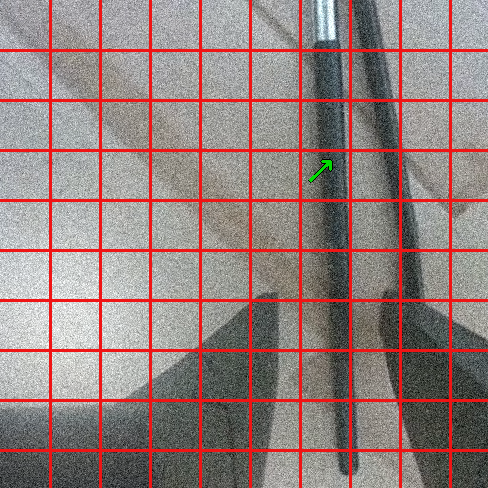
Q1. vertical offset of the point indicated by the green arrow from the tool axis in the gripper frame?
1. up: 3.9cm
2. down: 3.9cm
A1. 1. up: 3.9cm

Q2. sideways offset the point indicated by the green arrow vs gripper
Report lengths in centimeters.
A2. left: 0.4cm

